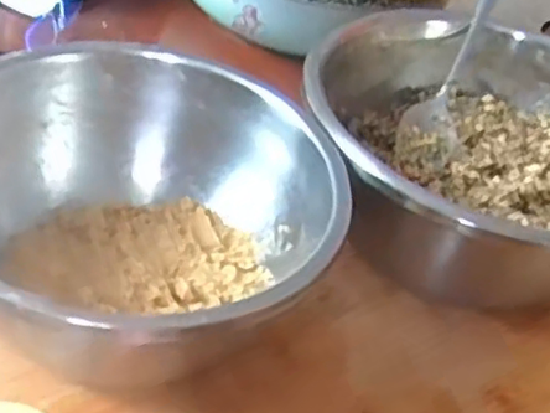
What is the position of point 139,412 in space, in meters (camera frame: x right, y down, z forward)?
(-0.072, 0.109, 0.416)

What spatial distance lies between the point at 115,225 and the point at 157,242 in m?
0.03

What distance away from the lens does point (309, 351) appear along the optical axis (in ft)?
1.60

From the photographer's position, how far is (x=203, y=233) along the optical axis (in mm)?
521

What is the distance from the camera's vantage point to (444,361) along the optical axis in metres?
0.50

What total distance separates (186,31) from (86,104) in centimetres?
30.5

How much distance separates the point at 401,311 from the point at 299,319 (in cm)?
6.8

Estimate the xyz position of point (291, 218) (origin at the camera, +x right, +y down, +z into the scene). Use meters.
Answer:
(0.009, 0.008, 0.493)

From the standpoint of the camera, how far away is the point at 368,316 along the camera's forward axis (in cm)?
51.2

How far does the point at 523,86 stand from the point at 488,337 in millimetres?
222

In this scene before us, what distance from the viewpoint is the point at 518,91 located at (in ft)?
2.14

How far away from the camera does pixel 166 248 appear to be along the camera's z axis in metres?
0.50

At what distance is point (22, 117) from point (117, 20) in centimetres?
32.3

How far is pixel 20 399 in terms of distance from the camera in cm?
41.7

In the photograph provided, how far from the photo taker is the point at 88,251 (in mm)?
481

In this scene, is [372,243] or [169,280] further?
[372,243]

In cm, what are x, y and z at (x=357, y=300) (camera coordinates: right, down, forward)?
(5.1, 6.1, 52.1)

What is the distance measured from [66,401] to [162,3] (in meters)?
0.45

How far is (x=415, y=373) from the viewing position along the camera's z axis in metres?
0.48
